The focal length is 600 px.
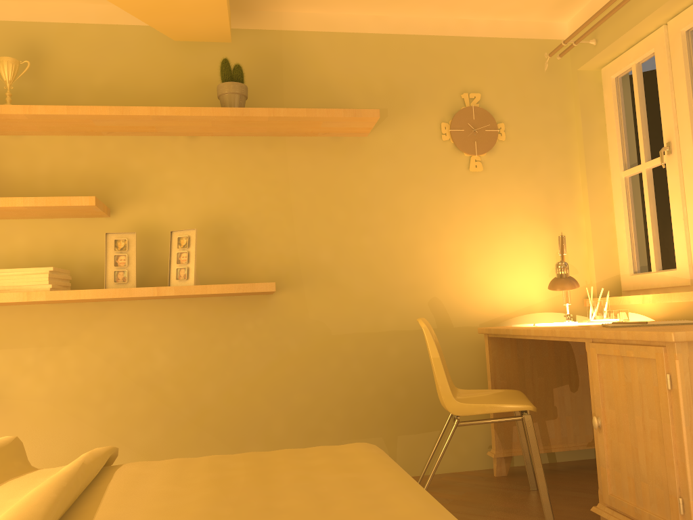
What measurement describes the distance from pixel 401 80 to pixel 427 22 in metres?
0.36

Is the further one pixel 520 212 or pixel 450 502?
pixel 520 212

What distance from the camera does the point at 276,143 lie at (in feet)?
9.99

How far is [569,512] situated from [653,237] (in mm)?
1410

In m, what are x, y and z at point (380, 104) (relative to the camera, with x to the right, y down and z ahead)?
(0.18, -0.82, 3.16)

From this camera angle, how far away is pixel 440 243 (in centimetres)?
314

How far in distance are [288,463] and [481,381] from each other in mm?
1730

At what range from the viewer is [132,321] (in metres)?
2.84

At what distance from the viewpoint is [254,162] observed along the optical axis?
119 inches

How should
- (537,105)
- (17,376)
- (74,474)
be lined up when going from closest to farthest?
(74,474), (17,376), (537,105)

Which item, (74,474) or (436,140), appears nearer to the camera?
(74,474)

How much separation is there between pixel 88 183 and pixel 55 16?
839 mm

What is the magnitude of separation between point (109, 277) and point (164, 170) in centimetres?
60

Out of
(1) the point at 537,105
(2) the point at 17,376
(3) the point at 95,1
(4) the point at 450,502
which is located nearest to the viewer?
(4) the point at 450,502

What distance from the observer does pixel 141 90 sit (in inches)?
116

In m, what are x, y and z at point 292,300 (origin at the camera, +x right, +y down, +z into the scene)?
(-0.27, 0.20, 2.98)

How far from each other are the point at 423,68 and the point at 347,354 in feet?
5.16

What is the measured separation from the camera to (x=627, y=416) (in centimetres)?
189

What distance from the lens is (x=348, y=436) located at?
295 cm

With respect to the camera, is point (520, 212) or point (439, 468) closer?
point (439, 468)

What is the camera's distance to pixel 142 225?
9.48 ft

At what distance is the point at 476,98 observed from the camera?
3250 mm

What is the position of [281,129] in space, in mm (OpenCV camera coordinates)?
(-320, -639, 2943)
